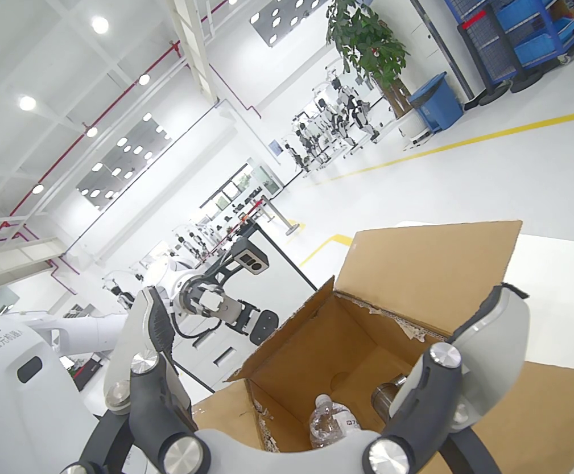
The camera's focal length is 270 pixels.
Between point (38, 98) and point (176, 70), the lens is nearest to point (38, 98).
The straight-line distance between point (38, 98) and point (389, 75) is 4.99 m.
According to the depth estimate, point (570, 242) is 0.42 m from the camera.
